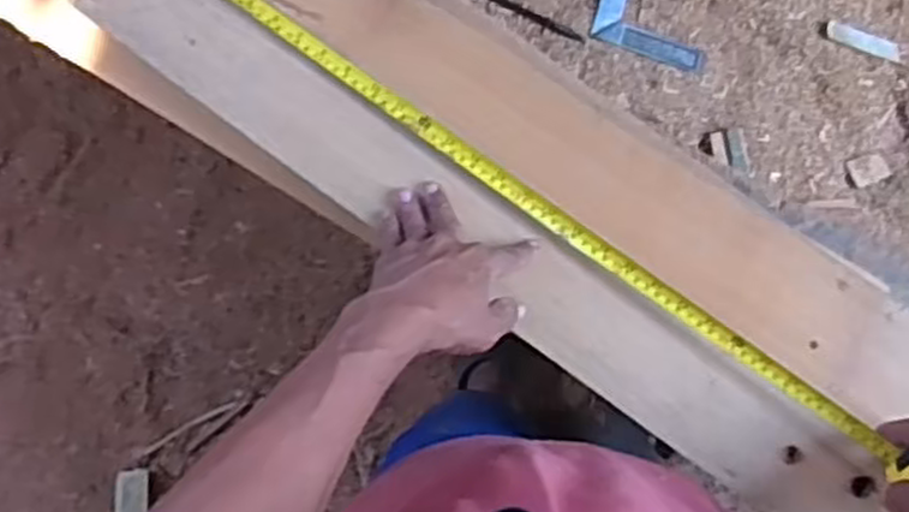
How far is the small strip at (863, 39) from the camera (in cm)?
106.6
